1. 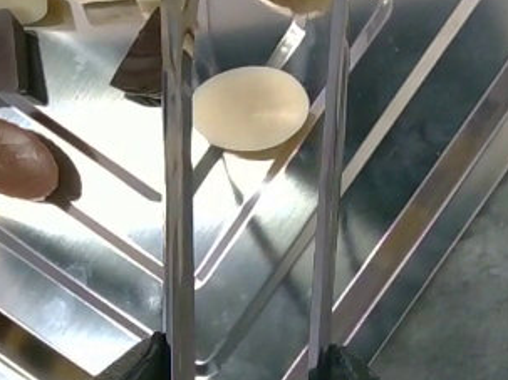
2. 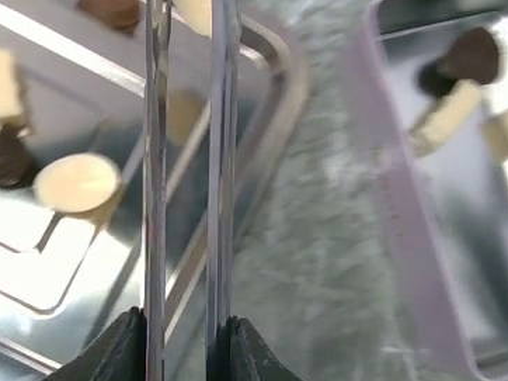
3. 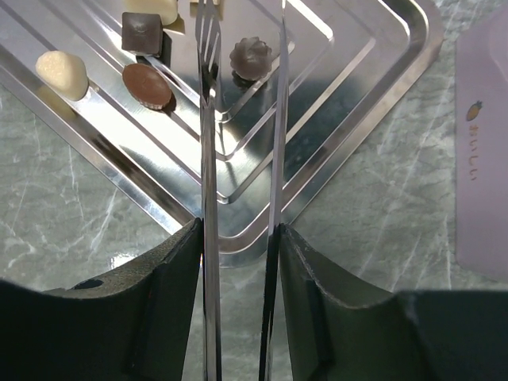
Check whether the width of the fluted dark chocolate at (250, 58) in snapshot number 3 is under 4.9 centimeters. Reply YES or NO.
YES.
